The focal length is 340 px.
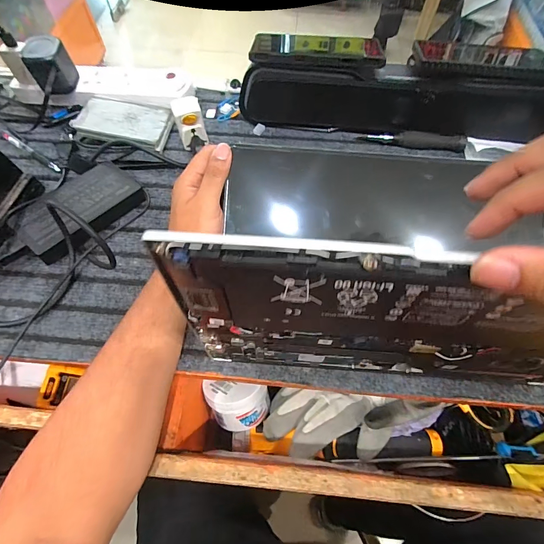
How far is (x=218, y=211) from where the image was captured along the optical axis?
327 millimetres

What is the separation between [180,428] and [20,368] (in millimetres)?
265

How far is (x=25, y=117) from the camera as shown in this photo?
54.0cm

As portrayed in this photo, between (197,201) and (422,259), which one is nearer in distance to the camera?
(422,259)

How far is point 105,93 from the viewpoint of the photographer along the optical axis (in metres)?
0.500

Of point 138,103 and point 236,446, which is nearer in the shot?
point 236,446

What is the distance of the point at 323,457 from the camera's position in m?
0.409

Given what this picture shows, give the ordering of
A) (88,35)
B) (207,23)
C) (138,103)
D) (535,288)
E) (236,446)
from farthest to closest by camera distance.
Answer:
(207,23) > (88,35) > (138,103) > (236,446) > (535,288)

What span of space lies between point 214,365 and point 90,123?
37.0cm

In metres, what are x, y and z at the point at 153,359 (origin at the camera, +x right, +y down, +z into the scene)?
(-0.103, 0.076, 0.297)

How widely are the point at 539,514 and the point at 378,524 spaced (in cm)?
57.6

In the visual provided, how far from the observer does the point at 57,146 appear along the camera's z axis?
0.471 m

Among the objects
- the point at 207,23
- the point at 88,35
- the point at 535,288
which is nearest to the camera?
the point at 535,288

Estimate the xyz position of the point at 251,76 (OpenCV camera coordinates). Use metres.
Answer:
(-0.027, -0.258, 0.452)

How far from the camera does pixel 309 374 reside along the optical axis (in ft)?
1.103

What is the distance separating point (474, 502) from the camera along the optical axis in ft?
0.953

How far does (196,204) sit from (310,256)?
0.637ft

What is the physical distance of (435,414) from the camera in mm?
432

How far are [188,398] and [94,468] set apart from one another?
0.126 meters

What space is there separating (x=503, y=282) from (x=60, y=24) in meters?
2.052

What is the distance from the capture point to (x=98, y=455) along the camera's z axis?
0.836 feet

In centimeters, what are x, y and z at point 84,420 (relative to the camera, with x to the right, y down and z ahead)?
(-14.1, 11.2, 25.7)

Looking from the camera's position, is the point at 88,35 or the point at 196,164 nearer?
the point at 196,164
